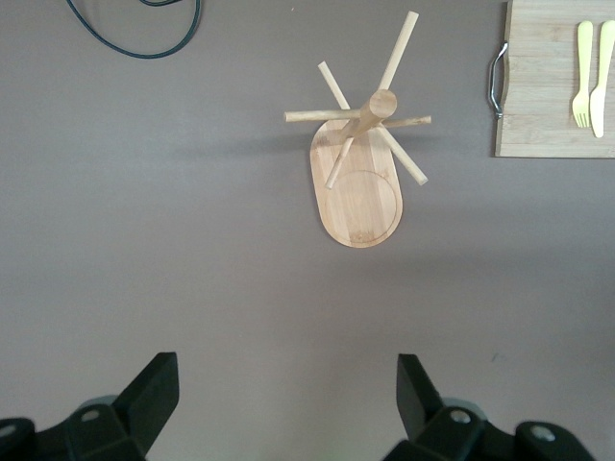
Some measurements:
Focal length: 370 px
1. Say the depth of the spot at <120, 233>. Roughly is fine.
Roughly 62 cm.
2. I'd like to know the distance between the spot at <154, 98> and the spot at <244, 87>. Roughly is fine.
Roughly 15 cm.
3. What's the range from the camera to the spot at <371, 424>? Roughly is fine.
Roughly 69 cm.
